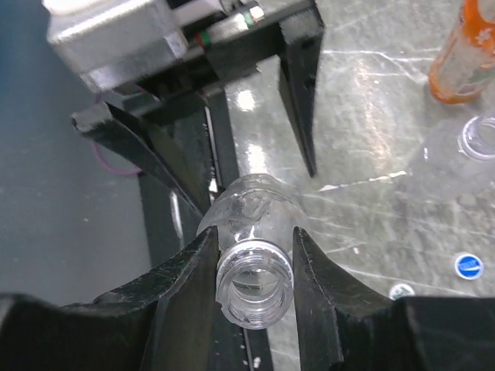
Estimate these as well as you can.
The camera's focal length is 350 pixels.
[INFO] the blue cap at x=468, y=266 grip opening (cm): 3.0
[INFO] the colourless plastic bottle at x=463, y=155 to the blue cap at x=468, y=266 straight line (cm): 20.4
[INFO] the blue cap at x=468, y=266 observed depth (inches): 15.5
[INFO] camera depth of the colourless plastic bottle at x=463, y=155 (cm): 24.9
